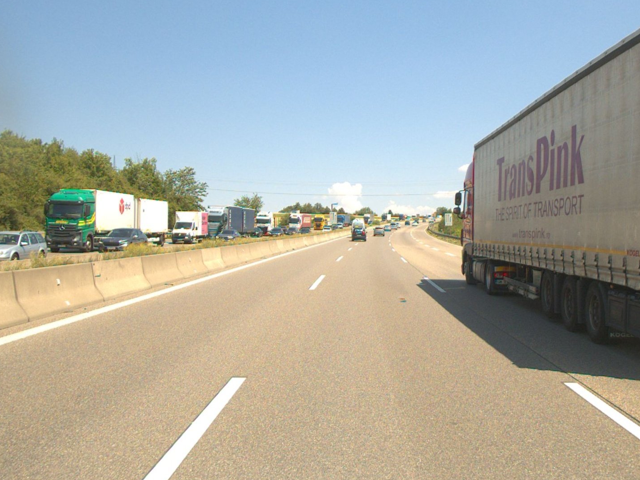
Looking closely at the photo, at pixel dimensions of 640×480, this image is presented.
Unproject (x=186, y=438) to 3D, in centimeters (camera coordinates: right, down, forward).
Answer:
(-99, 141, 548)

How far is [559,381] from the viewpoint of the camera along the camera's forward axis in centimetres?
752

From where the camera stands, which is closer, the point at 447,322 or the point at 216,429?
the point at 216,429

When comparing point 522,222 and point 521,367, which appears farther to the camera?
point 522,222

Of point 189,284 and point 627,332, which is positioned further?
point 189,284

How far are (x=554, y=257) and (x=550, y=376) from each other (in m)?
5.18

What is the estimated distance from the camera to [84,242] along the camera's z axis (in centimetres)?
4782

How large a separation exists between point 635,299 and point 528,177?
5.93m

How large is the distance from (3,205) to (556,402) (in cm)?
7344

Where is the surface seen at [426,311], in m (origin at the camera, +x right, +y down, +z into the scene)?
(2.10, 1.35, 14.25)

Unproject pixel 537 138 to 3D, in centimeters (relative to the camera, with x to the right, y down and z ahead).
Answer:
(428, -190, 1403)

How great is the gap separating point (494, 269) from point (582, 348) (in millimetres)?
7612

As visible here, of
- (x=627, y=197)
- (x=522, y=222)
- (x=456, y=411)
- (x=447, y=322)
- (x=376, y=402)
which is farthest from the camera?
(x=522, y=222)

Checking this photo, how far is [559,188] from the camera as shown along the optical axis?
12398mm

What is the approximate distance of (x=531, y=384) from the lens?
7399mm

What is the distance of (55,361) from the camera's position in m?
8.66

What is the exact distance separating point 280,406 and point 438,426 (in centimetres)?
144

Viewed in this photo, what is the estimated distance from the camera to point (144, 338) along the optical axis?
10.5 m

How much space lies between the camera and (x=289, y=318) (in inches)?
517

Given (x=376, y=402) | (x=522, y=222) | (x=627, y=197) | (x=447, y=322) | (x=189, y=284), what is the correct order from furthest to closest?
(x=189, y=284) > (x=522, y=222) > (x=447, y=322) > (x=627, y=197) > (x=376, y=402)

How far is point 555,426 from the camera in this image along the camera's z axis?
566 cm

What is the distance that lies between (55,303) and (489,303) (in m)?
8.89

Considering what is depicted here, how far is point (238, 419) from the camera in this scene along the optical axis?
19.8 feet
